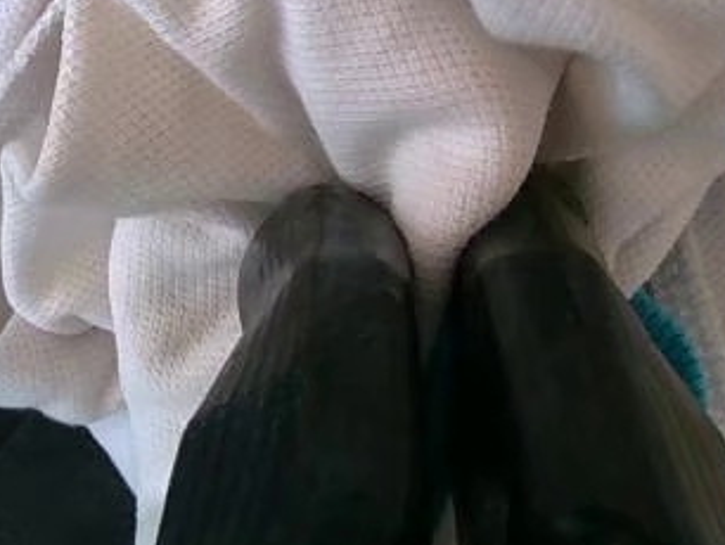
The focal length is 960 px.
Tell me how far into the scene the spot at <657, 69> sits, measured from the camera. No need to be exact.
7 cm
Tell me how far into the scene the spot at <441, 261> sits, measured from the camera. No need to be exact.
8 cm
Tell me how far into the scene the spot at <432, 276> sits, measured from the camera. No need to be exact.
8 cm
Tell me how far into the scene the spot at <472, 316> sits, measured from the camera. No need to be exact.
7 cm
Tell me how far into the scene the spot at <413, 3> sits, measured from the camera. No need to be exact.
7 cm
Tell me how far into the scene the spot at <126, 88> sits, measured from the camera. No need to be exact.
8 cm
